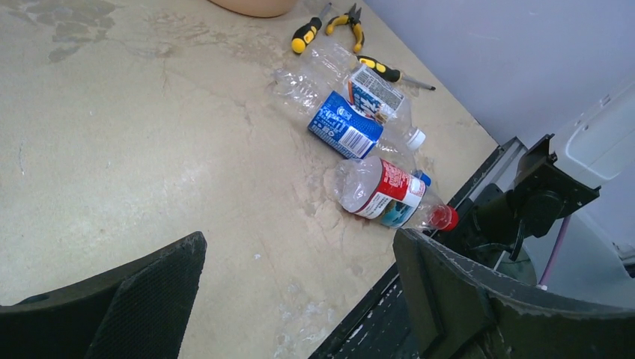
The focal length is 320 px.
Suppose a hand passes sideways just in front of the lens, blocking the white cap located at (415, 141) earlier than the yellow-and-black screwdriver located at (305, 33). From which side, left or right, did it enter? Right.
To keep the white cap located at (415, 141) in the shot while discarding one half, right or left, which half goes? Left.
